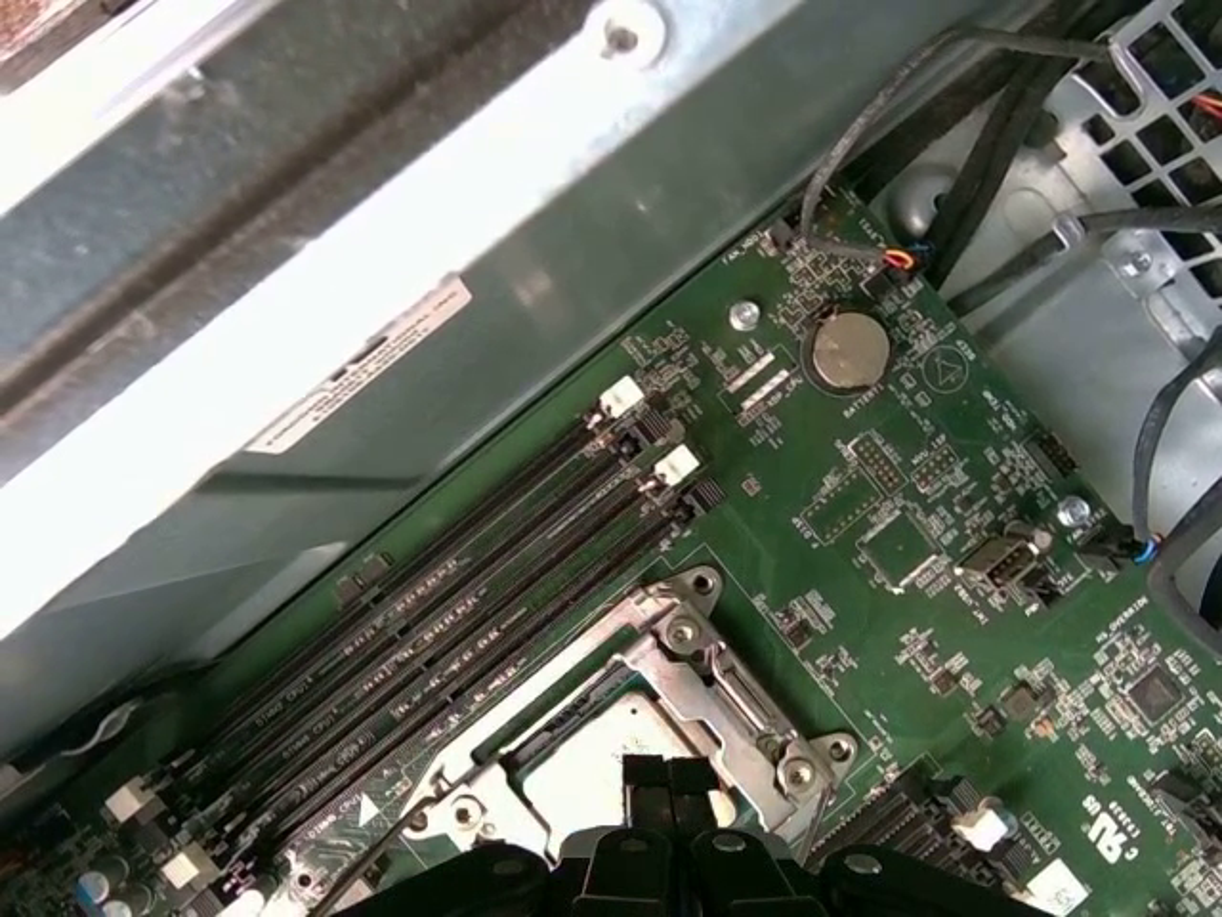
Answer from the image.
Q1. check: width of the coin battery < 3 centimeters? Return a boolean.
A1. true

